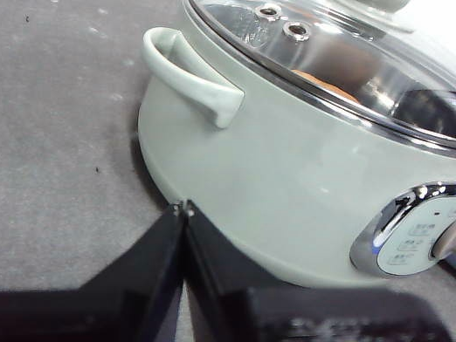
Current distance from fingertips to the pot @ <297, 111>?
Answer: Close to 96 mm.
